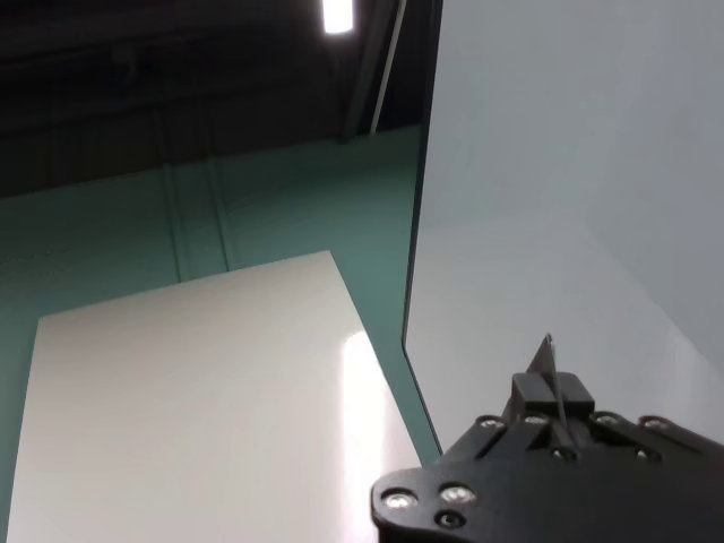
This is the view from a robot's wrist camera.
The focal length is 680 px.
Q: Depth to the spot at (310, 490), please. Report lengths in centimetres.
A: 137.3 centimeters
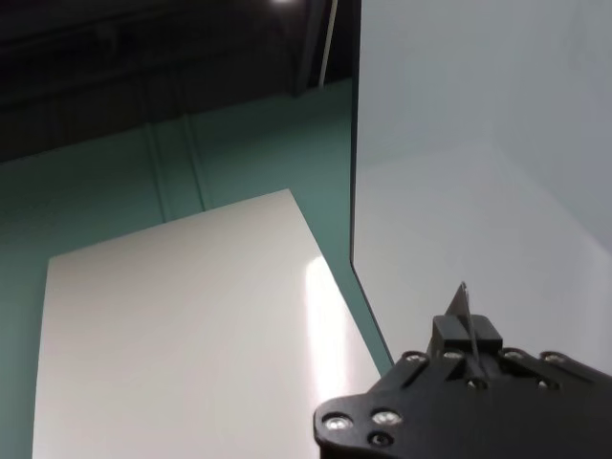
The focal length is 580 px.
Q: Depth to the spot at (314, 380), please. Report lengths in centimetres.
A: 140.3 centimeters
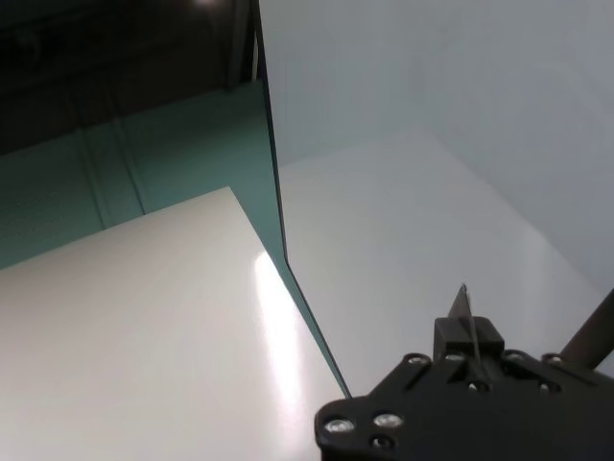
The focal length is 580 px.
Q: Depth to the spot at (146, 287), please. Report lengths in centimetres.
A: 165.0 centimeters
